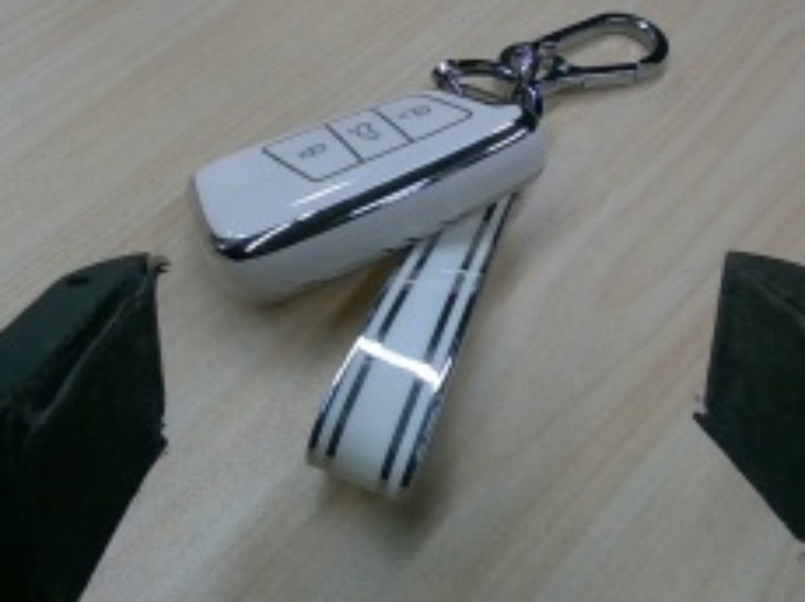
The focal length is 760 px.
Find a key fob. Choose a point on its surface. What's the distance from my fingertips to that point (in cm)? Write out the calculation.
Where the fingertips would meet: at (443, 292), depth ~ 11.4 cm
Key fob: at (323, 197), depth ~ 13.3 cm
Forward = object depth - fingertip depth = 13.3 - 11.4 = 1.9 cm
Right of the fingertips ~ -1.9 cm
Down from the fingertips ~ -1.5 cm
Distance = sqrt(forward**2 + right**2 + down**2) = sqrt(1.9**2 + (-1.9)**2 + (-1.5)**2) = 3.1 cm
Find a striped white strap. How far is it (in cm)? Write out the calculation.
Location: (386, 397)
Opposite edges: (369, 318), (455, 348)
Size in the image = sqrt((455 - 369)**2 + (348 - 318)**2) = 91 px
True size ~ 1.5 cm
Depth = focal length * true size / size in the image = 760 * 1.5 / 91 = 12.5 cm
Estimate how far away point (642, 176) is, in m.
0.169
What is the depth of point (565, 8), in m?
0.200
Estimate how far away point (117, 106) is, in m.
0.182
